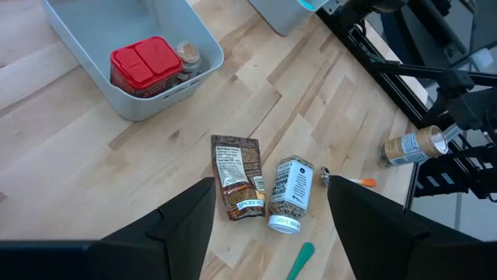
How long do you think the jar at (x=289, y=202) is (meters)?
0.112 m
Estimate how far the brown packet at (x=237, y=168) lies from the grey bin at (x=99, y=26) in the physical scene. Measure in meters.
0.269 m
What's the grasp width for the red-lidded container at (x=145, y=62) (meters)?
0.077 m
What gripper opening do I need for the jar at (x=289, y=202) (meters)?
0.052 m
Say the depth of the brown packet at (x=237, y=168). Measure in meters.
0.362 m
